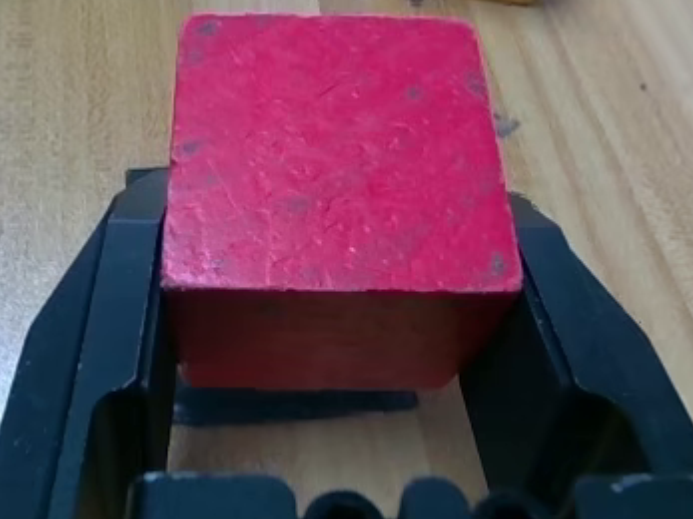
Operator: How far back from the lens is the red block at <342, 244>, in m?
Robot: approx. 0.093m
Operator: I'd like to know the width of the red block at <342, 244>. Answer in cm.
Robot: approx. 4.1cm
